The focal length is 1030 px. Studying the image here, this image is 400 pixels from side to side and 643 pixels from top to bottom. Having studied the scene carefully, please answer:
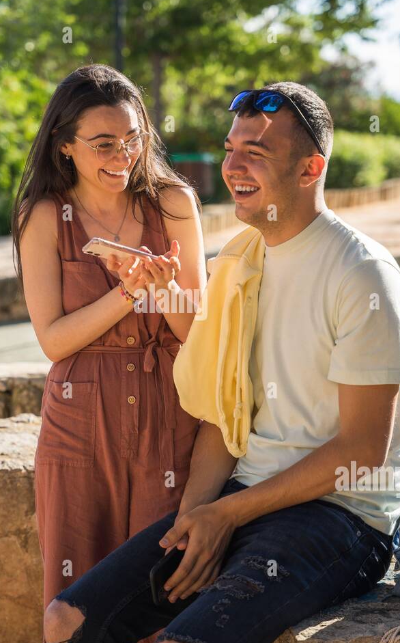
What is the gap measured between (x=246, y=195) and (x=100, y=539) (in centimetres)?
99

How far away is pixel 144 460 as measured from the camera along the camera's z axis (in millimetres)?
2696

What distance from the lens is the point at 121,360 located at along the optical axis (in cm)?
273

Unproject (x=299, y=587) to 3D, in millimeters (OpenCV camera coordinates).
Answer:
(216, 577, 2229)

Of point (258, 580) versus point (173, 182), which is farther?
point (173, 182)

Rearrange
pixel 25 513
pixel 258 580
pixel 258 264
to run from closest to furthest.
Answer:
pixel 258 580 → pixel 258 264 → pixel 25 513

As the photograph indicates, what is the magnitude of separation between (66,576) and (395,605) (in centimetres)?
86

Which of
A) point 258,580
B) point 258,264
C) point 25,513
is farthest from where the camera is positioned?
point 25,513

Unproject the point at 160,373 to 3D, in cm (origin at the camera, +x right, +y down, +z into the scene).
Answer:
(-11, 14, 276)

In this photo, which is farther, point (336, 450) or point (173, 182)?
point (173, 182)

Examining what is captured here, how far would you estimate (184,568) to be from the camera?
234 centimetres

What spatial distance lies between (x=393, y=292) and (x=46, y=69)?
2527 cm

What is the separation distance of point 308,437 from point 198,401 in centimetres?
34

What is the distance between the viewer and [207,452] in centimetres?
268

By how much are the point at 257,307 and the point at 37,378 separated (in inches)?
115

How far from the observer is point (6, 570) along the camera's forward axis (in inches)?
145

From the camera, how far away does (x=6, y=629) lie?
3.74m

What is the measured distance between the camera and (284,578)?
2.22m

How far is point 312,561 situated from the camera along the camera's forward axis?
2.28 meters

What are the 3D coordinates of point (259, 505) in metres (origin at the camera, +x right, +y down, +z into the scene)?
(0.14, 0.43, 2.37)

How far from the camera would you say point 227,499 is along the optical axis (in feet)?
7.85

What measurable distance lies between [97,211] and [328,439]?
3.14ft

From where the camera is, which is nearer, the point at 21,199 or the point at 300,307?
the point at 300,307
